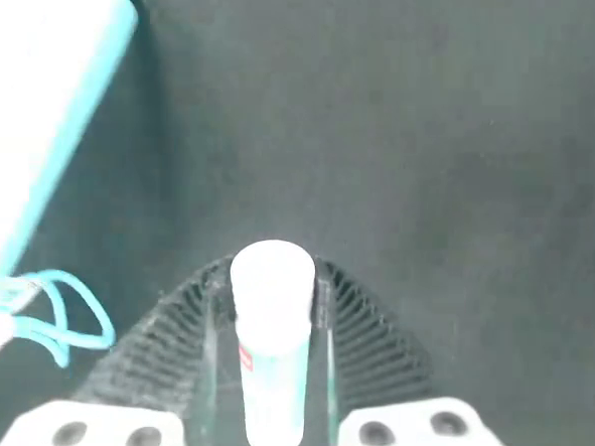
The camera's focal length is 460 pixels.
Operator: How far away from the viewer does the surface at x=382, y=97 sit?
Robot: 267 millimetres
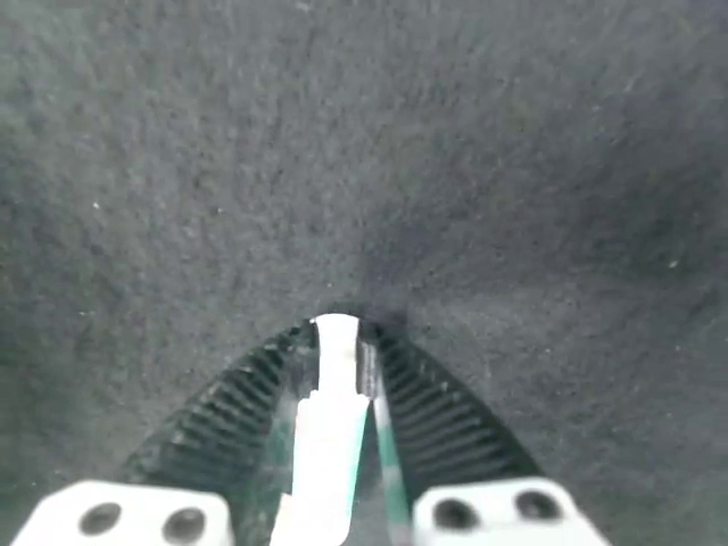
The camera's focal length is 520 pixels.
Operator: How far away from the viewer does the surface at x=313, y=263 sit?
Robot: 129 millimetres
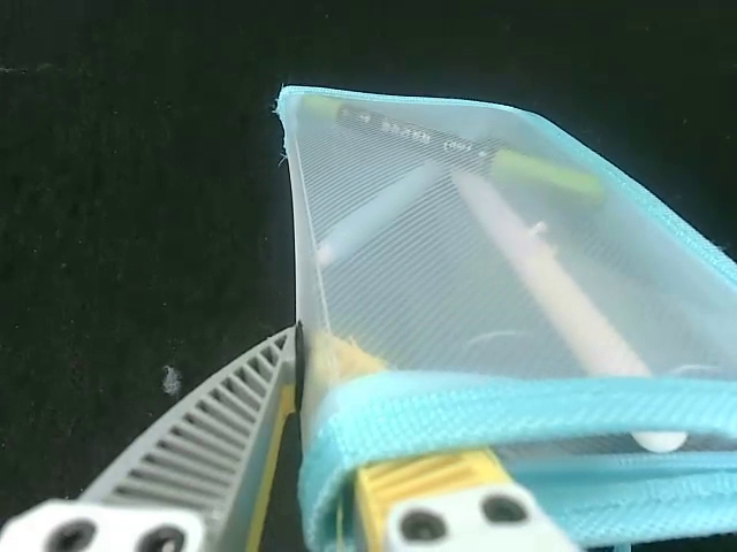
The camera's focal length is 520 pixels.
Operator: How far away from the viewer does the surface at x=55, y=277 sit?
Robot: 244 millimetres
